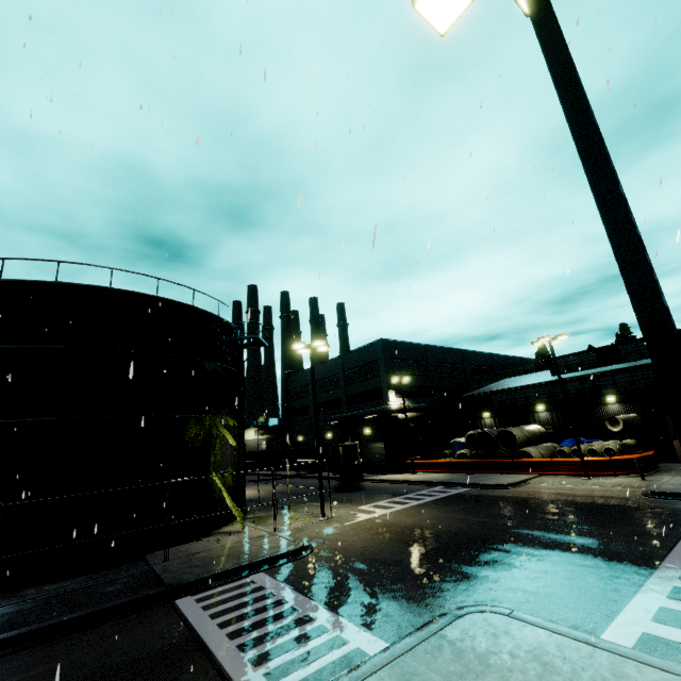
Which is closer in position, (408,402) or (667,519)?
(667,519)

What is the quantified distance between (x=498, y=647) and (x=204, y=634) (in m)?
6.72

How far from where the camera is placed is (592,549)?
11.3 metres

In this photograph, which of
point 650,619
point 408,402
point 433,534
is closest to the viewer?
point 650,619

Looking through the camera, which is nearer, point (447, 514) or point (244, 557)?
point (244, 557)

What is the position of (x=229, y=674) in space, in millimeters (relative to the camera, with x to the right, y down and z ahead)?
(-2211, 6632, 6770)

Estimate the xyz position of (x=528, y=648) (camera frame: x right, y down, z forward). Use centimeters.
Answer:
(345, 565, 625)

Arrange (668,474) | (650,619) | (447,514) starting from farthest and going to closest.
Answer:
(668,474), (447,514), (650,619)

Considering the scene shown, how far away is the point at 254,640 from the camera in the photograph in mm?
7879

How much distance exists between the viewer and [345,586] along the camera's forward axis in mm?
10242

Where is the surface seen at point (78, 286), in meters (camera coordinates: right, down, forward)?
(-12.29, -2.52, 15.95)

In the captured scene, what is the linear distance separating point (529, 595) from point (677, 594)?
3.27m

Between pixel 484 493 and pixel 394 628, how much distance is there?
17.0 meters

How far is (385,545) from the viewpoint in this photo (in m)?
13.7

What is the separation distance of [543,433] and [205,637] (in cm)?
3258

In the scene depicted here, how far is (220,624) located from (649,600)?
34.1ft

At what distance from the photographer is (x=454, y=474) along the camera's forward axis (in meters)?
32.1

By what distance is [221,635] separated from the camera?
8.20 metres

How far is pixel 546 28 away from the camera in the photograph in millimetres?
3465

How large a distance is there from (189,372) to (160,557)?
8405mm

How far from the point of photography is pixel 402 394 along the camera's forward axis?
3712cm

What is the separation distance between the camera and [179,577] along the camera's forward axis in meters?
11.6

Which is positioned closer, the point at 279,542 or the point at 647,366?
the point at 279,542
